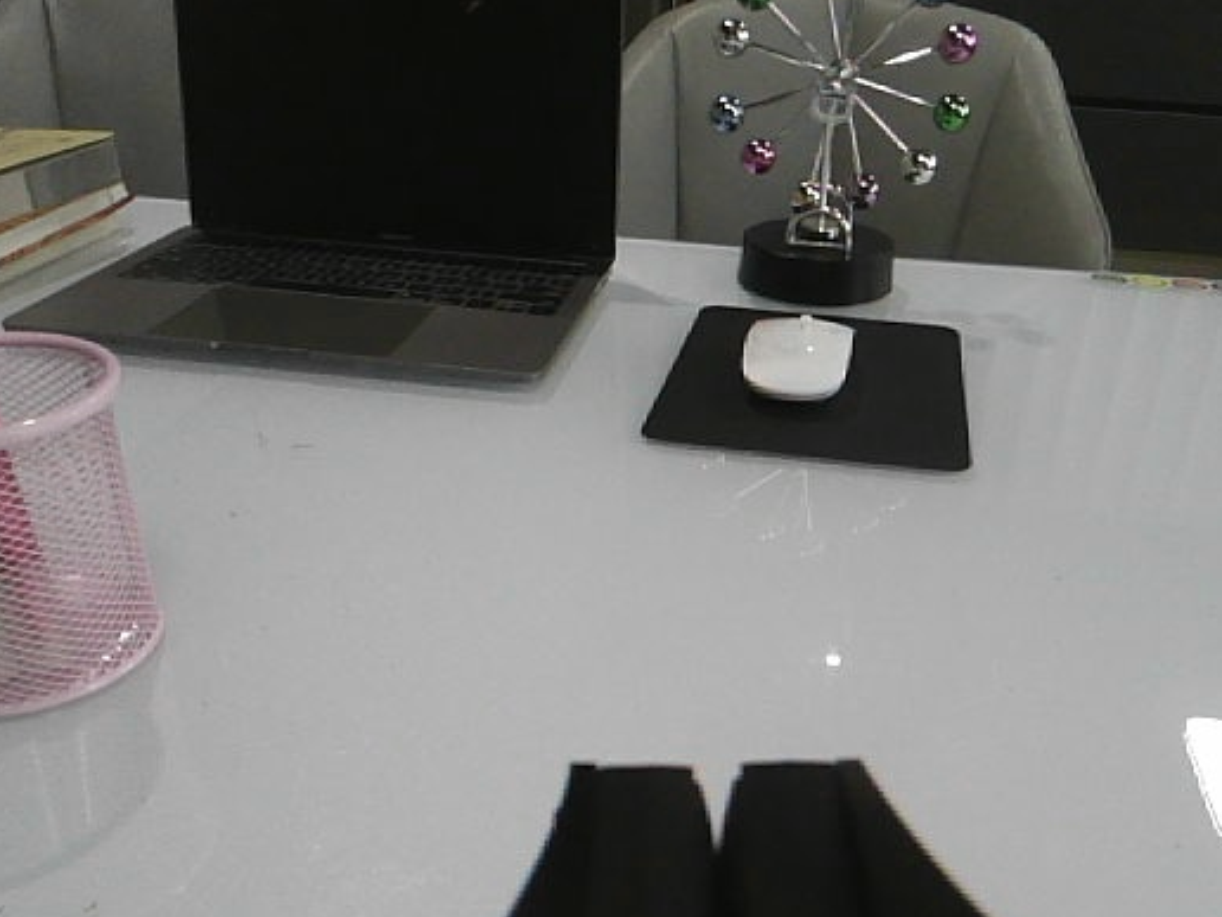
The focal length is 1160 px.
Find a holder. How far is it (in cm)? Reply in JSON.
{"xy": [55, 612], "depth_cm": 37.1}
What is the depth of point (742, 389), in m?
0.63
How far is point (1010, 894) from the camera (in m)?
0.33
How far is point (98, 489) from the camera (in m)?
0.37
